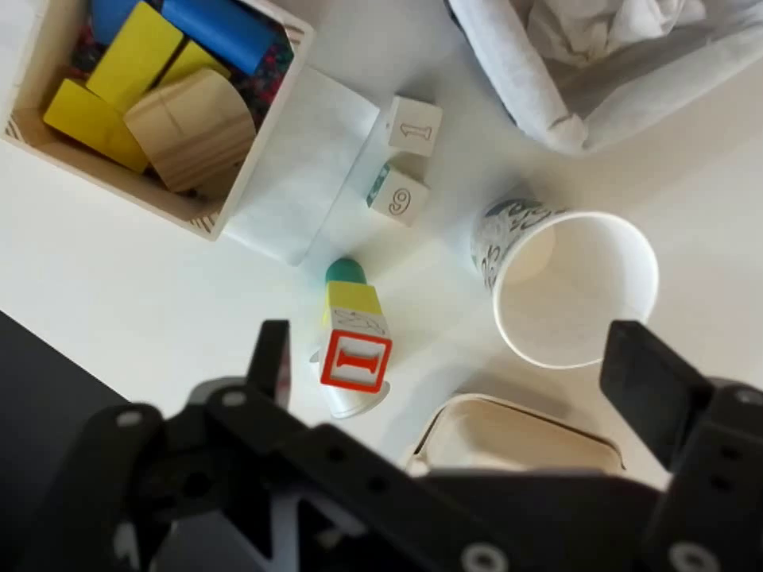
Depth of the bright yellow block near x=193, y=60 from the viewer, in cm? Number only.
34.5
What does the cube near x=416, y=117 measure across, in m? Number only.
0.032
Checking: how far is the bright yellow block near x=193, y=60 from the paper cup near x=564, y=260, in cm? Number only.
27.1
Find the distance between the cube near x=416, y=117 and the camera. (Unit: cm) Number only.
35.7
